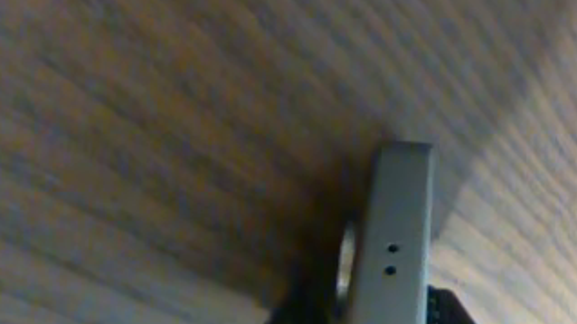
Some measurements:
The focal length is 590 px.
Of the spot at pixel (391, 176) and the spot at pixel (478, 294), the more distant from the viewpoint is the spot at pixel (478, 294).
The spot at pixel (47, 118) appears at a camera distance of 6.7 cm.
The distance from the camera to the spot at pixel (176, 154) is 7.5 cm.
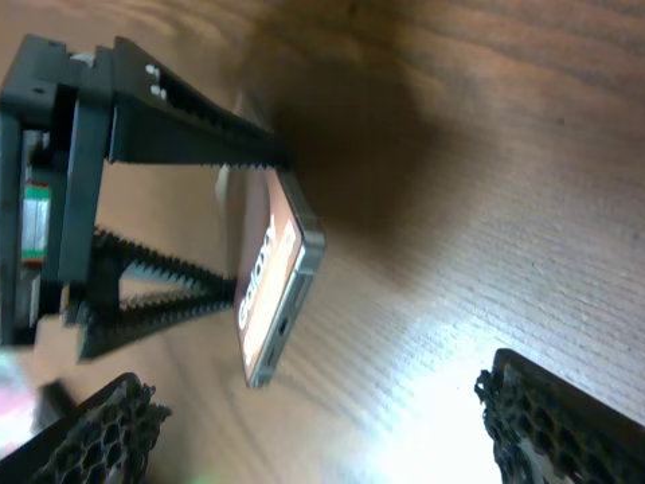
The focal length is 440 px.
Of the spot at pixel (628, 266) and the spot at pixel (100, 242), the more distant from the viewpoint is the spot at pixel (100, 242).
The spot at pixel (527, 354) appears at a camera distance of 18.9 cm.
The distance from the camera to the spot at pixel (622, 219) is 16.8 cm.
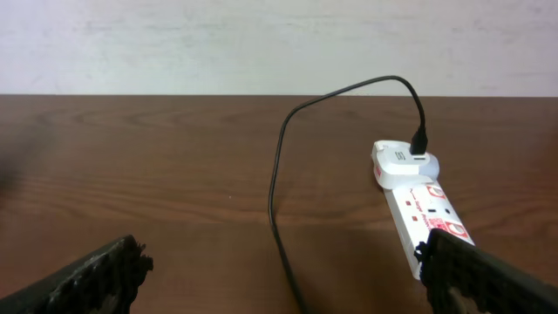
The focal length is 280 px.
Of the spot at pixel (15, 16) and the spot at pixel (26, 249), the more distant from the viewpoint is the spot at pixel (15, 16).
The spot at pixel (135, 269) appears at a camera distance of 8.4 cm.
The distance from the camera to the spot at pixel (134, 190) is 38.4 cm.
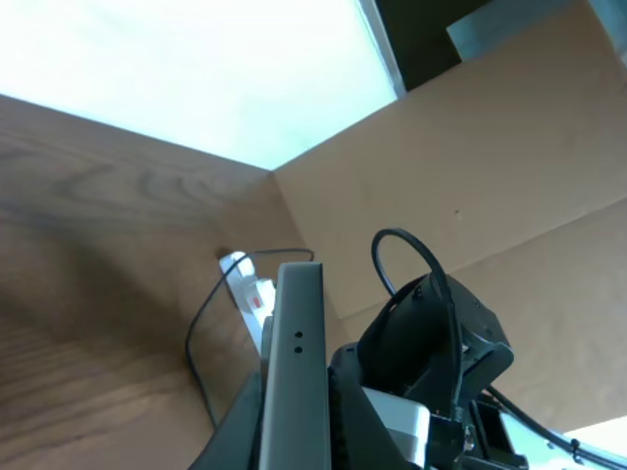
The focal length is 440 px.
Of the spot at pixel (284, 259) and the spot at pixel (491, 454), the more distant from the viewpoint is the spot at pixel (284, 259).
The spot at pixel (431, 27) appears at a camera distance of 95.8 cm.
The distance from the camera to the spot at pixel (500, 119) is 96.5 cm.
